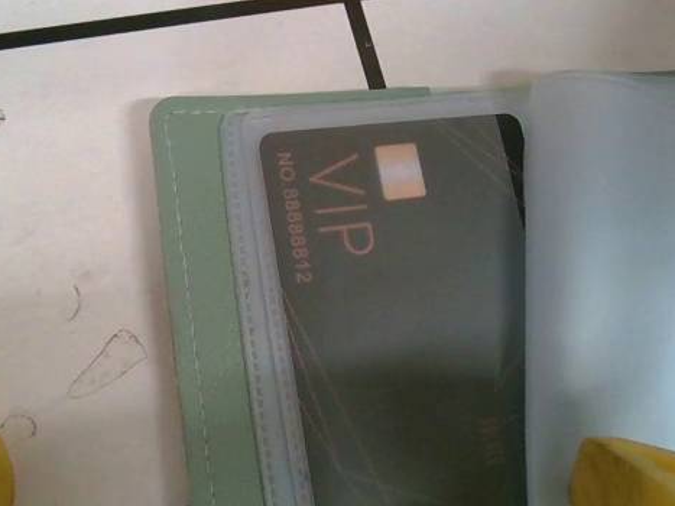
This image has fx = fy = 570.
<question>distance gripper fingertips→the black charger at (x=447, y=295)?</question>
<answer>I don't see the black charger anywhere in the frame.</answer>
